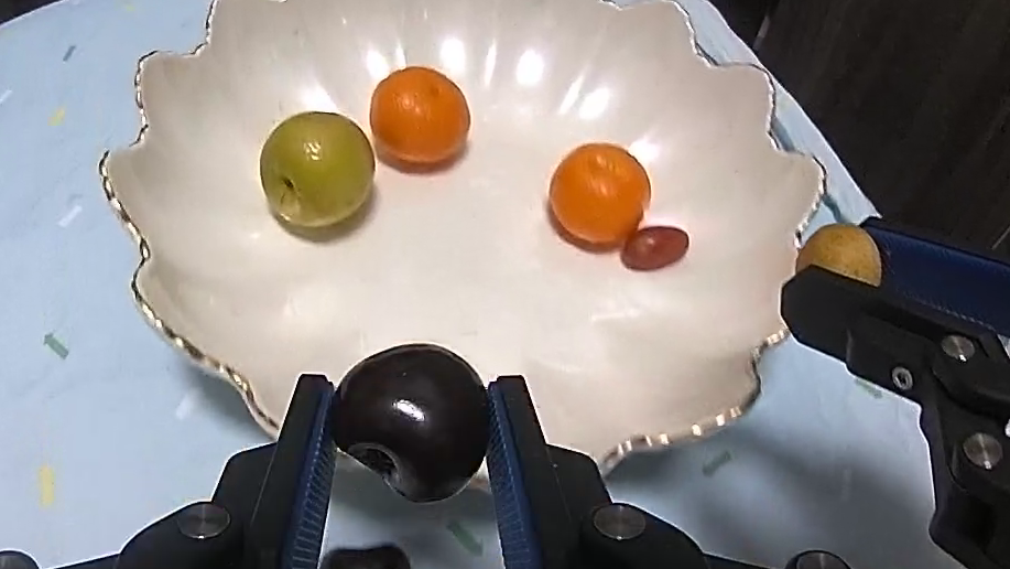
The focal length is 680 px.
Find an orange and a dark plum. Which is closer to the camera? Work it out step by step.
Orange: at (420, 116), depth ~ 29.6 cm
Dark plum: at (411, 436), depth ~ 10.6 cm
Compare the depths: 10.6 < 29.6
Closer to the camera: dark plum
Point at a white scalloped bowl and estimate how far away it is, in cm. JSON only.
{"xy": [736, 355], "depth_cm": 20.7}
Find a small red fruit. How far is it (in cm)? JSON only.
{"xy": [655, 247], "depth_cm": 27.4}
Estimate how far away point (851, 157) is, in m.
0.522
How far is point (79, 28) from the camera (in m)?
0.395
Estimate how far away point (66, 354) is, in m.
0.247
